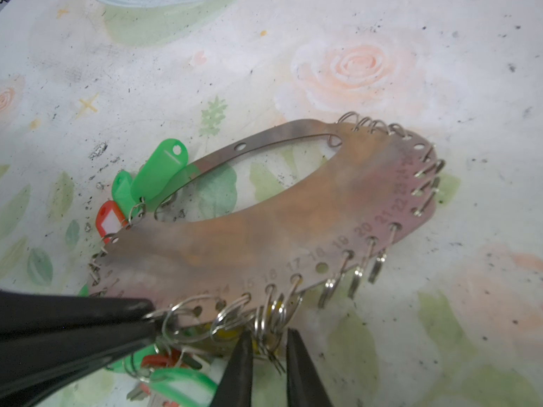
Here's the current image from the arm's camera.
Pick the item nearer the photo's left edge: the yellow cross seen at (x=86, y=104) or the green tag seen at (x=168, y=159)?
A. the yellow cross
B. the green tag
A.
If a detector's box for the yellow cross landed squarely on the green tag seen at (x=168, y=159), is the box displaced to the left or right of where it belongs?
A. left
B. right
B.
